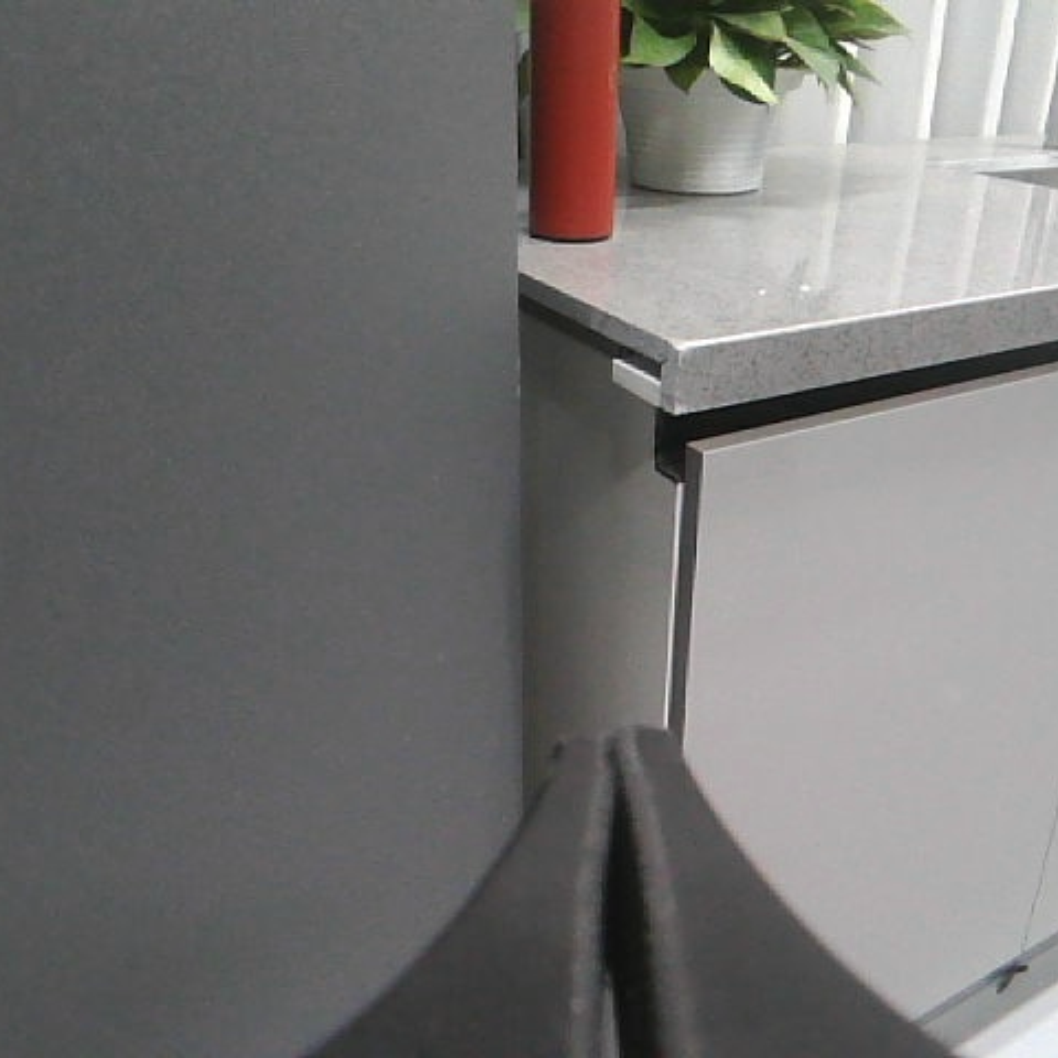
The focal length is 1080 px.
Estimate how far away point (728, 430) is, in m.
0.673
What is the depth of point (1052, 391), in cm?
81.7
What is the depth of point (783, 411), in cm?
69.1
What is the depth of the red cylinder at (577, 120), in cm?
82.9
